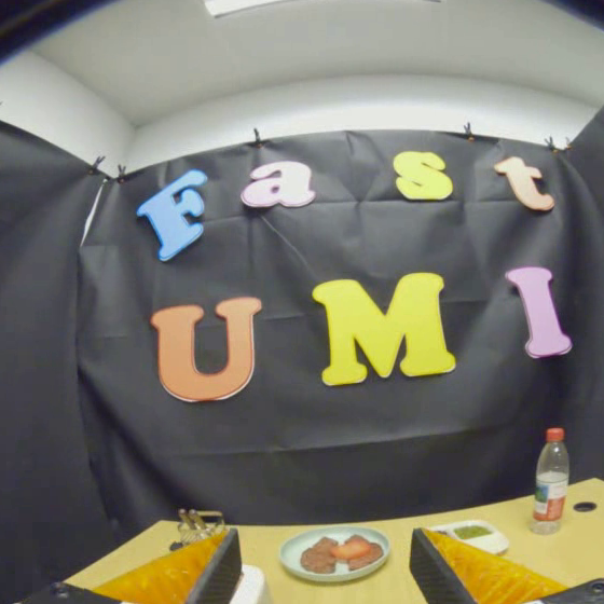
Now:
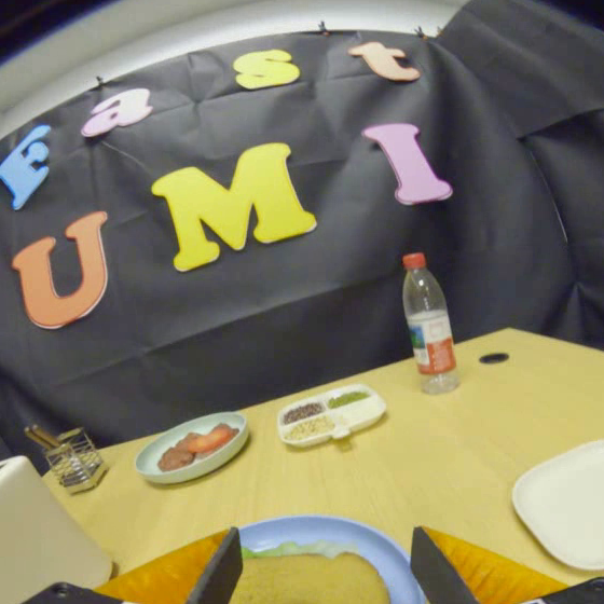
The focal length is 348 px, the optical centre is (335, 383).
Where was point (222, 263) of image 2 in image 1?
[366, 386]
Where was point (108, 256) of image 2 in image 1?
[257, 348]
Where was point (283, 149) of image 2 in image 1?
[437, 281]
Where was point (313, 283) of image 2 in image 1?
[445, 419]
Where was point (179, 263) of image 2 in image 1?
[327, 377]
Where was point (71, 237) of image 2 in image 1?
[221, 316]
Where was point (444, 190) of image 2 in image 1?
[565, 345]
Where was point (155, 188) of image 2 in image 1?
[316, 293]
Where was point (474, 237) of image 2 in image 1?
[578, 389]
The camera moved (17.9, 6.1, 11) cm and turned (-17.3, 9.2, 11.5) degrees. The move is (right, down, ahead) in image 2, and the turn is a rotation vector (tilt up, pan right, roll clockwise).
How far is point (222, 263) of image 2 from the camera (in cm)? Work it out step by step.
Match in image 1: (366, 386)
Lens distortion: too large to triangulate
Estimated depth ≈ 71.1 cm
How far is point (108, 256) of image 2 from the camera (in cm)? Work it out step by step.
Match in image 1: (257, 348)
Lens distortion: too large to triangulate
Estimated depth ≈ 64.7 cm
